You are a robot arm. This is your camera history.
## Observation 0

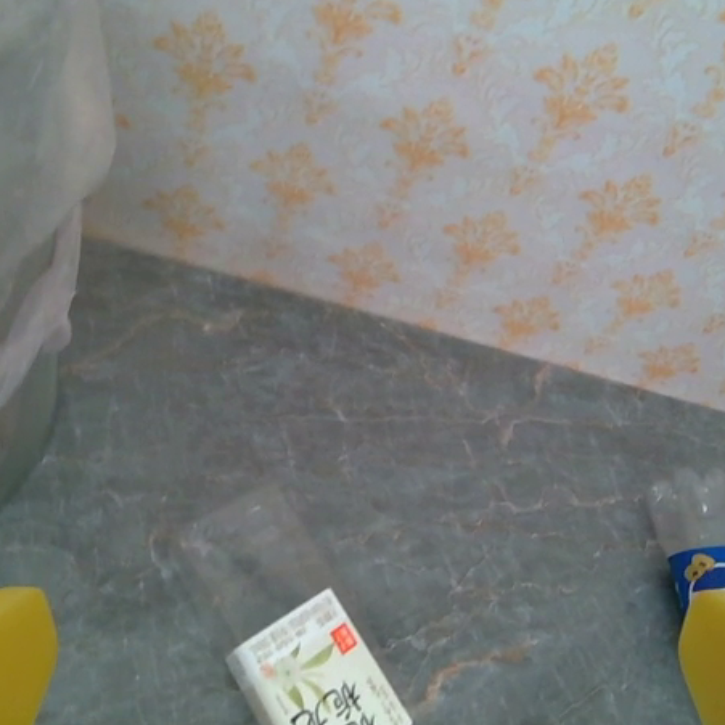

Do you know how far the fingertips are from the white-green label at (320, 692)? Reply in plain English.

The white-green label at (320, 692) is located 25.0 centimeters from the end effector's fingertips.

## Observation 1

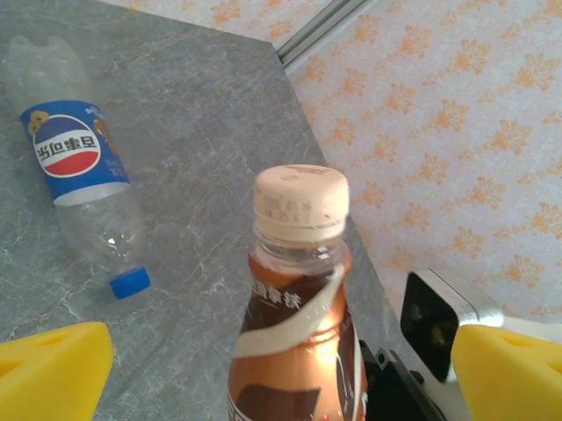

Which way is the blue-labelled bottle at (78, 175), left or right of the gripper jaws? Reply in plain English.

To line up with the blue-labelled bottle at (78, 175), the gripper must shift left.

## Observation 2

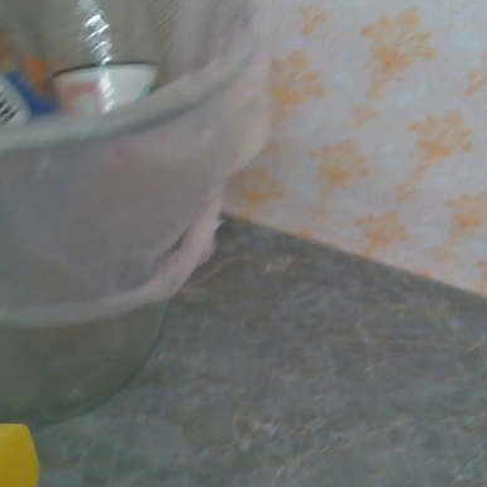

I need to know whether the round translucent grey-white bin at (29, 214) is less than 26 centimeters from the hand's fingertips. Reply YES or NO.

YES

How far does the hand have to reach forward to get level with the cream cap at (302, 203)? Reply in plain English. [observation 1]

Measured along the approach axis, the fingertips are short of the cream cap at (302, 203) by 2.8 centimeters.

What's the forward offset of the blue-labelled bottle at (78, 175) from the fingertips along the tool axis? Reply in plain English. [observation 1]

Only counting the approach direction, the blue-labelled bottle at (78, 175) is forward of the fingertip plane by 18.6 centimeters.

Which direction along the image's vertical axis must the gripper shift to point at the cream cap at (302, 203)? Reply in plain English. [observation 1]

In my own camera frame, to point at the cream cap at (302, 203) I have to go up.

